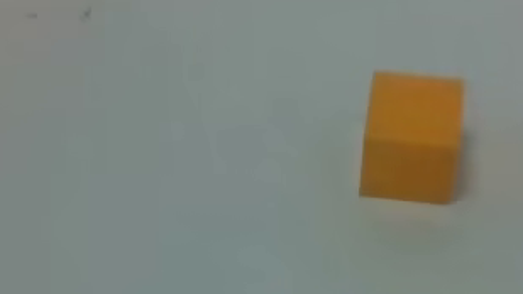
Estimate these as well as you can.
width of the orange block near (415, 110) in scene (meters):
0.040
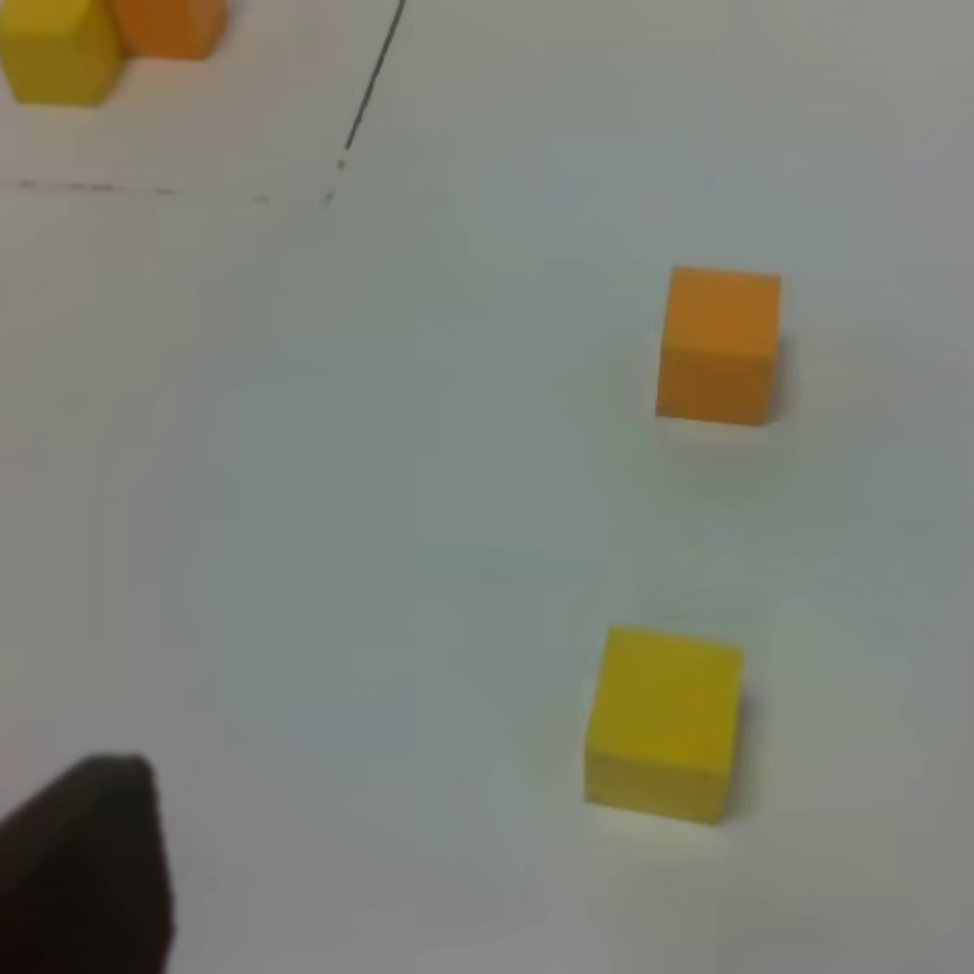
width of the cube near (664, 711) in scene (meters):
0.041
